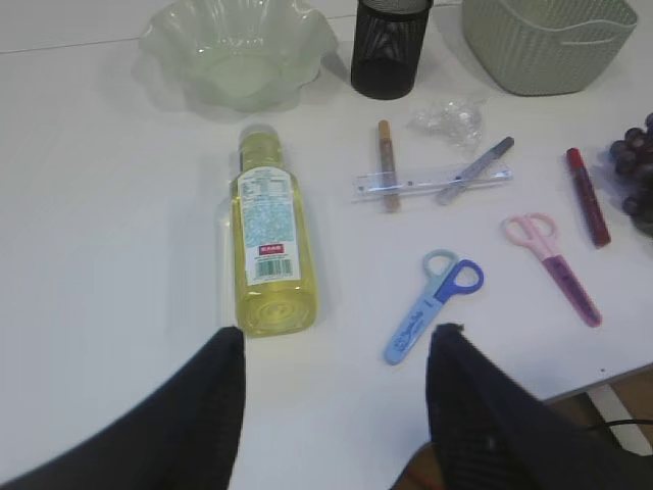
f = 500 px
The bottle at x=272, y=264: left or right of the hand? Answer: For the bottle at x=272, y=264, it's left.
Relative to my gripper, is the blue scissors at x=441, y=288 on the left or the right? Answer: Right, I think.
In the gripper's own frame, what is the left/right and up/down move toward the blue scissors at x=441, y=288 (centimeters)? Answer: The gripper should go 9.2 centimeters to the right and 12.6 centimeters down.
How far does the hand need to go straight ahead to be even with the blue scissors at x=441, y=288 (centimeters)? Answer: The blue scissors at x=441, y=288 is 27.4 centimeters ahead.
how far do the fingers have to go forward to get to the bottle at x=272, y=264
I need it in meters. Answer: Roughly 0.225 meters ahead of the tips.
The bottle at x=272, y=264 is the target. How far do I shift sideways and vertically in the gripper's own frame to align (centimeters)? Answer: In gripper coordinates, pointing the fingers straight at the bottle at x=272, y=264 calls for a shift of 4.3 centimeters to the left and 8.1 centimeters down.
